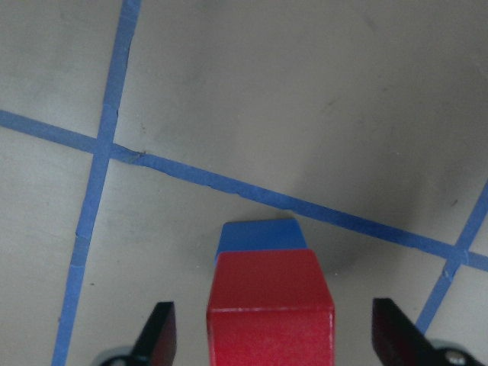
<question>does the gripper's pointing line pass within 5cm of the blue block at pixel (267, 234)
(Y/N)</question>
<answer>Y</answer>
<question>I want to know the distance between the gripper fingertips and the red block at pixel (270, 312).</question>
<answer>2.9cm</answer>
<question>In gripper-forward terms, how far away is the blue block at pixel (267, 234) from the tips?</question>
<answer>4.9cm</answer>
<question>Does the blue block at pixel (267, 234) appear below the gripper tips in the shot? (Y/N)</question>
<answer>N</answer>
